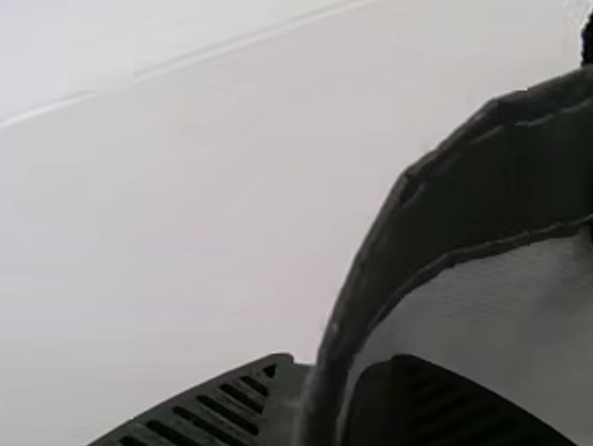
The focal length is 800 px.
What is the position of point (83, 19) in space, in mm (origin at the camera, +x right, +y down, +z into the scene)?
(-109, -104, 445)

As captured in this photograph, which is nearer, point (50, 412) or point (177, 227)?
point (177, 227)

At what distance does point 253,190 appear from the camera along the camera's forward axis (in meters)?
0.459

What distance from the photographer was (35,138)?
474 mm

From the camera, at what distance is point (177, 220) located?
478 millimetres

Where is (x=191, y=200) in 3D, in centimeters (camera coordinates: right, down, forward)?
(-5.8, -1.2, 47.0)

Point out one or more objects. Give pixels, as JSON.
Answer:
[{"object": "gray emart bag", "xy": [456, 190]}]

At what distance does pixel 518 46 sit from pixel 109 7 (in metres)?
0.210

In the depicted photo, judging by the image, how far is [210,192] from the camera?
46.5 cm

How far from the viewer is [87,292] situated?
0.518m

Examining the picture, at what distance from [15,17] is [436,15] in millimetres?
221

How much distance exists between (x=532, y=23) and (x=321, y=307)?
0.206 m

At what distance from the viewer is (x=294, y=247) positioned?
18.60 inches

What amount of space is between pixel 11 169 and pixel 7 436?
22.2 cm

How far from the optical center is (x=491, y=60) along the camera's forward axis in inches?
15.96

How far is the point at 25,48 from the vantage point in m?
0.451
